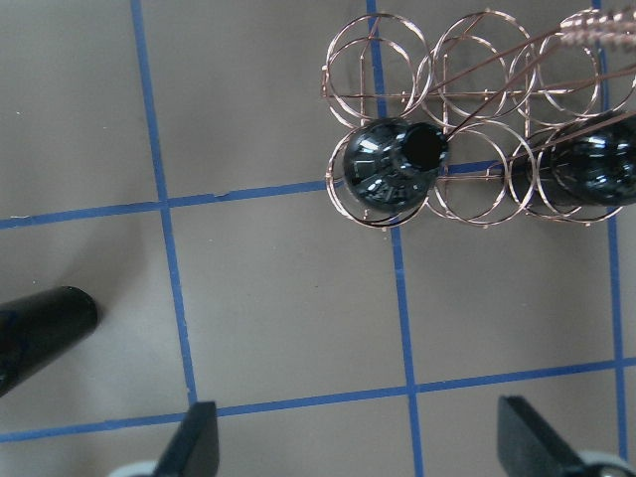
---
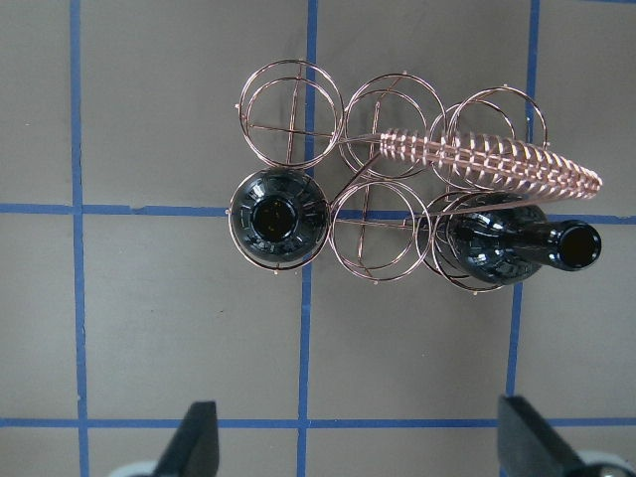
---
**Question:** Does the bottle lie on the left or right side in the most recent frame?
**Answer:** Right.

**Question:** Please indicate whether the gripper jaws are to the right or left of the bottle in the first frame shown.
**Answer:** Right.

